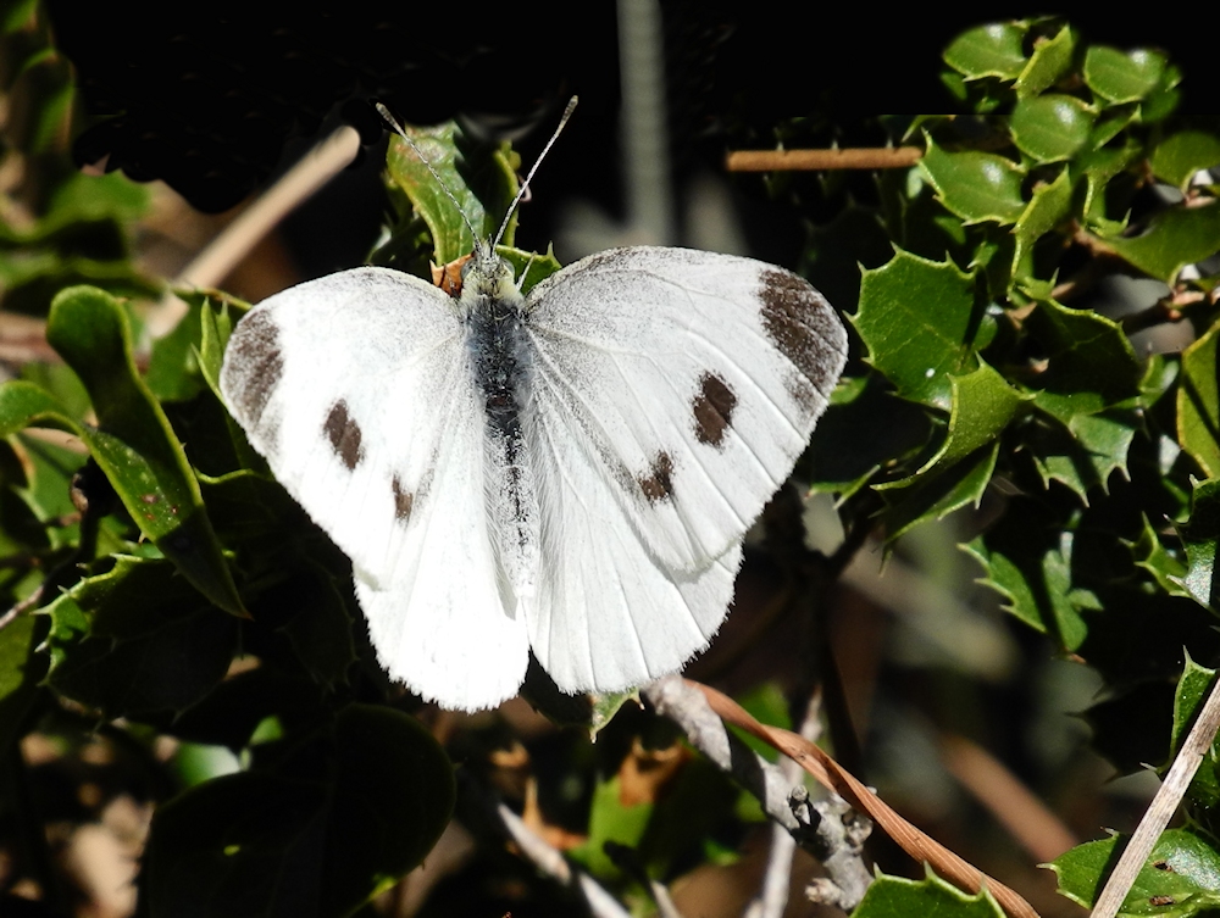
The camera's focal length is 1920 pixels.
how long is the green leaf at (x=139, y=440) actually, not in the image
Report lengths in inches. Digits only.
1.0
Work out how far the green leaf at (x=139, y=440) is from the camera's viewpoint. Report lengths in inches. Digits only.
5.3
How long is the thin branch at (x=822, y=159) at its longest point? Report lengths in inches. Digits only.
0.6
